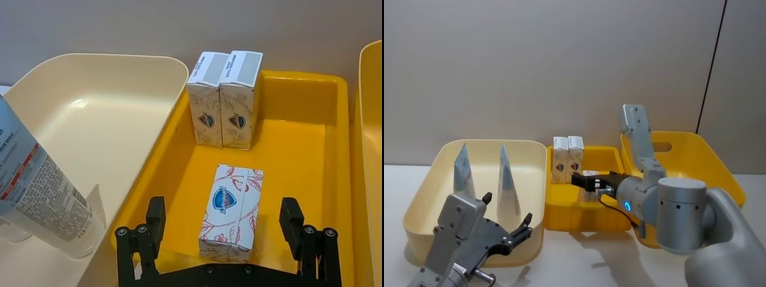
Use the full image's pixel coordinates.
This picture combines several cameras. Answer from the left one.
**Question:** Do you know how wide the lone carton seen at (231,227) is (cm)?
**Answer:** Approx. 3.4 cm

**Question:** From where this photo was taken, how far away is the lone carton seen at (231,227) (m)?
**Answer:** Approx. 0.180 m

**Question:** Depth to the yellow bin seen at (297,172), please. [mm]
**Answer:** Approx. 320 mm

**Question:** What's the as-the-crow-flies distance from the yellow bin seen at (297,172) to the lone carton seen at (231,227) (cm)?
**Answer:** Approx. 16.7 cm

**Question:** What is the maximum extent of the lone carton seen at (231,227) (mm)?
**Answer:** Approx. 64 mm

